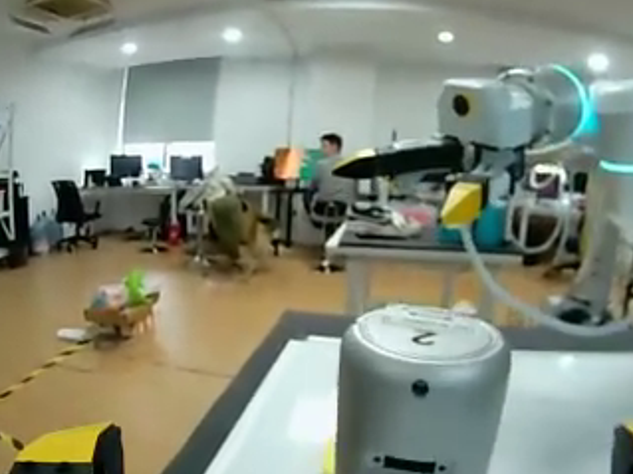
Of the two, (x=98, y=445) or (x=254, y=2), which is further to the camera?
(x=254, y=2)

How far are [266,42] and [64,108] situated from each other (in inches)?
106.82

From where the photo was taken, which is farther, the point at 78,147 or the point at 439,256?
the point at 78,147

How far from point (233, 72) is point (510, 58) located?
3.392 metres

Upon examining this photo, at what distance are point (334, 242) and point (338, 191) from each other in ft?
8.300

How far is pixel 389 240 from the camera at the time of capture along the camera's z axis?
149.8cm

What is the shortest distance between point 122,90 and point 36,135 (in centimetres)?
150.6

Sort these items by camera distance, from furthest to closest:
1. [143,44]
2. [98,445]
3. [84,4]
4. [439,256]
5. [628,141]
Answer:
[143,44]
[84,4]
[439,256]
[628,141]
[98,445]

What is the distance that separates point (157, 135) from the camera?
5.113 m

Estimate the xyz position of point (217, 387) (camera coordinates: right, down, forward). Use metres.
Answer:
(-0.483, 0.702, 1.863)

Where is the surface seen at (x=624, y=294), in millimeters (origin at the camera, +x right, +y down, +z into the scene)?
(1951, 361, 2150)

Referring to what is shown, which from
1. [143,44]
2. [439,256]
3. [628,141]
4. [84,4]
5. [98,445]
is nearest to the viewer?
[98,445]

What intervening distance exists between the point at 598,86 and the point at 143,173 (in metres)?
5.483

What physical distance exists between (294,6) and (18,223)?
3.769 meters

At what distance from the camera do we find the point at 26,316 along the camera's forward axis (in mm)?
2485

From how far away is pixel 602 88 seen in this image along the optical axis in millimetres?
377

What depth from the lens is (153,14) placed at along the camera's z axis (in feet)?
12.391

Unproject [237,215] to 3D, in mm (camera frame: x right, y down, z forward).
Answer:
(-692, -190, 3618)

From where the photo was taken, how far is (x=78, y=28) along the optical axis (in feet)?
12.370

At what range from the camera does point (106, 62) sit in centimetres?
493.8

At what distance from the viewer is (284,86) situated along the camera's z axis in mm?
4866

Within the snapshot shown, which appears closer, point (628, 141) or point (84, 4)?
point (628, 141)

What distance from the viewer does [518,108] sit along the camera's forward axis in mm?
371
